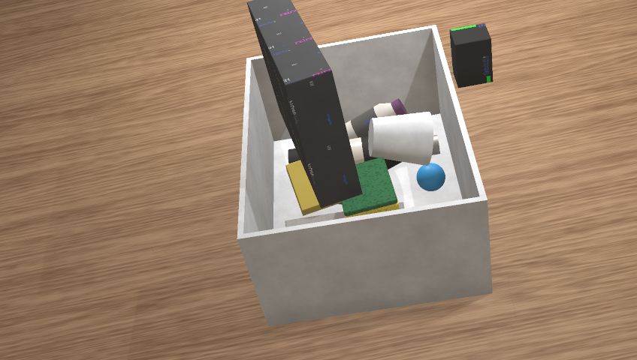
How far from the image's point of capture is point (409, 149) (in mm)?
1081

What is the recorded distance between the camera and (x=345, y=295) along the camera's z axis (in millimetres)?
1032

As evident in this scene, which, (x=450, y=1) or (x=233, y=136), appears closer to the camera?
(x=233, y=136)

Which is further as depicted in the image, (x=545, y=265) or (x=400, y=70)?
(x=400, y=70)

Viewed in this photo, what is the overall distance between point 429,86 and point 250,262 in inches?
19.00

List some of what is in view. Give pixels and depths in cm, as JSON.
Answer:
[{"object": "cup", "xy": [402, 138], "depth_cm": 107.8}]

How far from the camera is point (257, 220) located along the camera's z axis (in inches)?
42.19

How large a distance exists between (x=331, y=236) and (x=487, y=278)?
0.218 m

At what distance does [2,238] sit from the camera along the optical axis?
130.3 cm

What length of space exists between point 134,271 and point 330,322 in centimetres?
32.5

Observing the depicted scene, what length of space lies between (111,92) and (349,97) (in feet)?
1.754

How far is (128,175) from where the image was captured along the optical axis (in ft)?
4.487

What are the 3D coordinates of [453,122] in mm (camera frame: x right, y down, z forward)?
(190, -81, 1122)

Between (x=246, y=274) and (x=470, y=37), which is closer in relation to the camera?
(x=246, y=274)

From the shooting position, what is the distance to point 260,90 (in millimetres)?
1289

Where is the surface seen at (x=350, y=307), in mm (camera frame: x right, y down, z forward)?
(42, 169, 1049)

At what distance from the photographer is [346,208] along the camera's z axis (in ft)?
3.344

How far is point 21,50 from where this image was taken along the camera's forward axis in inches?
69.80
